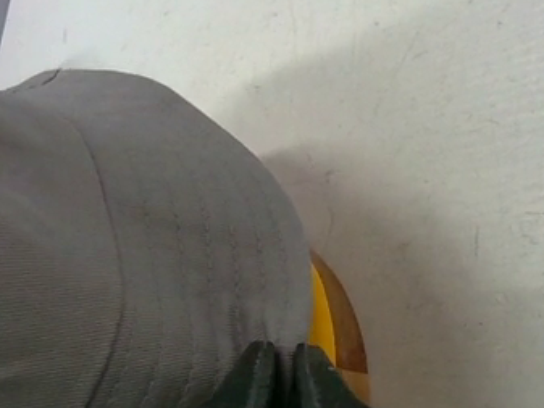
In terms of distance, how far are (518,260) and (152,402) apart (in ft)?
0.39

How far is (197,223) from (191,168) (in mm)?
23

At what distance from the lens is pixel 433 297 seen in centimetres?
21.2

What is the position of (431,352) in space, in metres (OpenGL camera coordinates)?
(0.053, -0.049, -0.206)

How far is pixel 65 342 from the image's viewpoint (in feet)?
0.43

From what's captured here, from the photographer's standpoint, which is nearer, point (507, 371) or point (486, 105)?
point (507, 371)

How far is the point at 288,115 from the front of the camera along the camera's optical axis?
302mm

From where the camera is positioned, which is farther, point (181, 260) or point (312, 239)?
point (312, 239)

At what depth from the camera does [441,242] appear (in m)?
0.22

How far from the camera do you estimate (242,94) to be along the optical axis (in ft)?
1.10

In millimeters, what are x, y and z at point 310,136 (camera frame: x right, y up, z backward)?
(17, 29, -286)

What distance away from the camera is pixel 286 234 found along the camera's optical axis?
180mm

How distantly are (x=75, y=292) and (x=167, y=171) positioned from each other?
5.7 cm

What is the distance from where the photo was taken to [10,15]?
737mm

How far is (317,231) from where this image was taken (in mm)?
264

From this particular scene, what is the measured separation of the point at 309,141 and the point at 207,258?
13.1 cm

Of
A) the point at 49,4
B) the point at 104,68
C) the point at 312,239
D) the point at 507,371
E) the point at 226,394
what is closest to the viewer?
the point at 226,394

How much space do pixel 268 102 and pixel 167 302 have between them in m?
0.18

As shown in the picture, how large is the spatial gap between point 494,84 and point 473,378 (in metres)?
0.10

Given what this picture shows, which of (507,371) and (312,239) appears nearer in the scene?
(507,371)

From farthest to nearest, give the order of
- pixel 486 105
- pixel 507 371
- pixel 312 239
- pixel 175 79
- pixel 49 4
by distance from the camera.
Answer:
pixel 49 4 → pixel 175 79 → pixel 312 239 → pixel 486 105 → pixel 507 371

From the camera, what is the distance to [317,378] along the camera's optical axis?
11.2 cm

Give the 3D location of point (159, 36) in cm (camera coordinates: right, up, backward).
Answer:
(-7.4, 10.9, -43.2)
